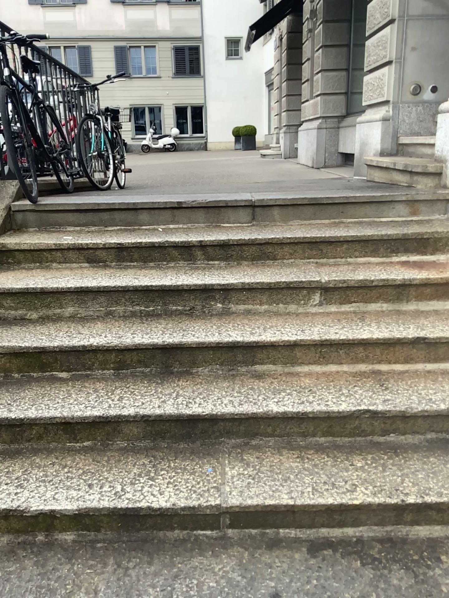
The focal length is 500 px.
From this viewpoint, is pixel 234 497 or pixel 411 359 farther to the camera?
pixel 411 359

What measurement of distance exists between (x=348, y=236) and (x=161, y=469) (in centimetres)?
172

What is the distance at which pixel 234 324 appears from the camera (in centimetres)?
243

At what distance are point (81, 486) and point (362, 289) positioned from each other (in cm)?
169

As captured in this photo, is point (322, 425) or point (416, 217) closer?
point (322, 425)

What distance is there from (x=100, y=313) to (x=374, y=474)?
4.92 feet

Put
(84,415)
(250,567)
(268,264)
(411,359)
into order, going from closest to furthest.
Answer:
(250,567) → (84,415) → (411,359) → (268,264)

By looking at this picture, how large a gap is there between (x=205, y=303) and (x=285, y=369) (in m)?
0.59

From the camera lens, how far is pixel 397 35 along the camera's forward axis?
4.24m

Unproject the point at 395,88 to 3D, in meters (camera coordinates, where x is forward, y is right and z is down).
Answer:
(4.29, 1.48, -1.76)

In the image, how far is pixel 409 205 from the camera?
10.2 feet

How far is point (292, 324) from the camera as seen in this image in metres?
2.41

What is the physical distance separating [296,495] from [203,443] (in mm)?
447

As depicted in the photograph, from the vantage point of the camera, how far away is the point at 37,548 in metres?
1.77

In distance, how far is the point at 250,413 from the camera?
6.83 feet

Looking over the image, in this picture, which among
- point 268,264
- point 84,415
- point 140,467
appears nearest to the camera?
point 140,467

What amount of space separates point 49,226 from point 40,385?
1247 millimetres

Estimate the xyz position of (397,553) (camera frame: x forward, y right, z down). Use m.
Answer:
(1.72, 0.60, 0.90)

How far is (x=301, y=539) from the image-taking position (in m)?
1.79

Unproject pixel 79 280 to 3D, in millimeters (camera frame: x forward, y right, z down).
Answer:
(2682, -778, -66)

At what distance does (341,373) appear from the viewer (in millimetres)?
2248

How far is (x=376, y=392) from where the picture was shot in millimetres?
2123

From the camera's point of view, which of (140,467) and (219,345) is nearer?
(140,467)
